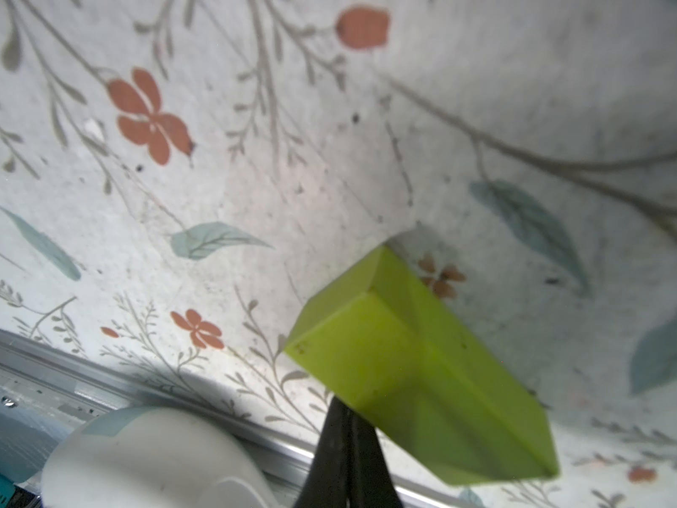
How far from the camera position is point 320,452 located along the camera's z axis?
0.070 meters

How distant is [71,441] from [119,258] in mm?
83

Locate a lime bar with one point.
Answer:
(420, 365)

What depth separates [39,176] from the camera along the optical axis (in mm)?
82

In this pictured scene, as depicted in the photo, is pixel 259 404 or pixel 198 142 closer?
pixel 198 142

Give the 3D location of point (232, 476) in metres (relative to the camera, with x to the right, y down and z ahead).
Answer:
(-0.041, 0.081, 0.115)

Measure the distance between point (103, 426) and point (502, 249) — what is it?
0.512 feet

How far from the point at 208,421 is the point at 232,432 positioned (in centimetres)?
1.7

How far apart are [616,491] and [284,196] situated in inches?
4.81

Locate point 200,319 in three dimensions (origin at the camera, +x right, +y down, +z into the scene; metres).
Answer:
(-0.045, 0.020, 0.096)

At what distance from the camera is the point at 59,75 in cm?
6.3

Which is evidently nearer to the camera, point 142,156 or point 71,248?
point 142,156

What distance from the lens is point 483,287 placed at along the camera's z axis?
5.9 centimetres

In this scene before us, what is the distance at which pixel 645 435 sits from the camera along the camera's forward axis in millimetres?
67

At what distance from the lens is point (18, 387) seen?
200 mm

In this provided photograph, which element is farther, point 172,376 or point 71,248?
point 172,376

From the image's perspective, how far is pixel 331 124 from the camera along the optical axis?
0.051 m

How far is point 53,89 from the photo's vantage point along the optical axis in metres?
0.065
